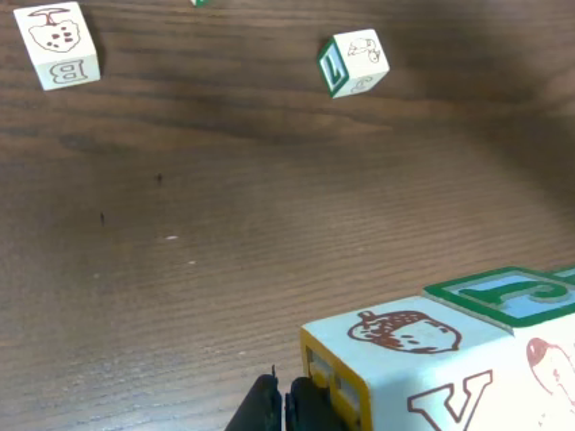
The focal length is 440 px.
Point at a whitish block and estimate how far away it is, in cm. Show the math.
Pixel: (57, 38)
Edge pixels: (30, 53), (89, 34)
Span in the image = √((89 - 30)² + (53 - 34)²) = 62 px
Actual span ≈ 2.9 cm
Distance from the camera = focal length × actual span / span in the image = 440 × 2.9 / 62 = 20.6 cm
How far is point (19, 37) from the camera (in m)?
0.237
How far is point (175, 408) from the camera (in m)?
0.232
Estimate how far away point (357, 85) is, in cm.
28.2
